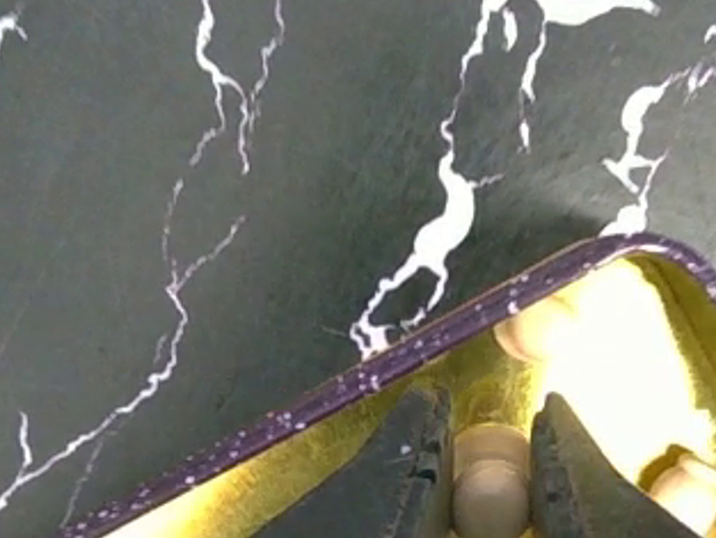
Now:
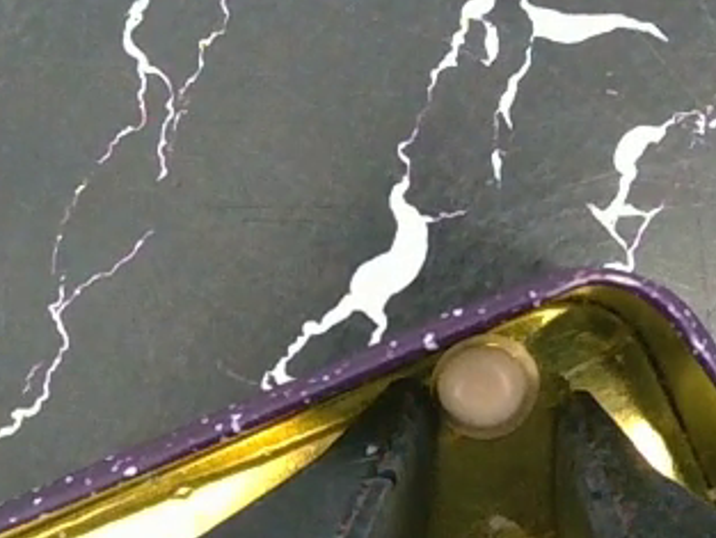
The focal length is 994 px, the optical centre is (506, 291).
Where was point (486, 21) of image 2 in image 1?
[503, 11]
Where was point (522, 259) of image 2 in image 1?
[555, 211]
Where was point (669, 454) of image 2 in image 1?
[687, 358]
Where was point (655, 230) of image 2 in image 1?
[661, 175]
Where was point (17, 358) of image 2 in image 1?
[145, 333]
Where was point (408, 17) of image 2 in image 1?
[437, 13]
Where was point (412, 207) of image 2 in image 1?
[458, 175]
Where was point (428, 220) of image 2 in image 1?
[473, 186]
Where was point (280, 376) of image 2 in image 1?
[364, 327]
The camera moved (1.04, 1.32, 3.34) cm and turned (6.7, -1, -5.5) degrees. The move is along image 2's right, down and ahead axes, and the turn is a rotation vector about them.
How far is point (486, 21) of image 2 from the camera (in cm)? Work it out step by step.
Match in image 1: (503, 11)
Lens distortion: small
With the camera's turn undone = (503, 11) rotated by (-6.7, 1, 5.5) degrees = (541, 135)
Shift in y = 135 - 21 = 114 px
Pixels from centre = 135 - 291 = -156 px
Depth = (focal length * move down - pixels from centre * move ahead) / shift = (994 * 1.32 - (-156) * 3.34) / 114 = (1312.08 - (-521.04)) / 114 = 1833.12 / 114 = 16.1 cm
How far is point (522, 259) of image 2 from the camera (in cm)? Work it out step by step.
Match in image 1: (555, 211)
Lens distortion: small
With the camera's turn undone = (555, 211) rotated by (-6.7, 1, 5.5) degrees = (574, 333)
Shift in y = 333 - 259 = 74 px
Pixels from centre = 333 - 291 = 42 px
Depth = (focal length * move down - pixels from centre * move ahead) / shift = (994 * 1.32 - 42 * 3.34) / 74 = (1312.08 - 140.28) / 74 = 1171.8 / 74 = 15.8 cm
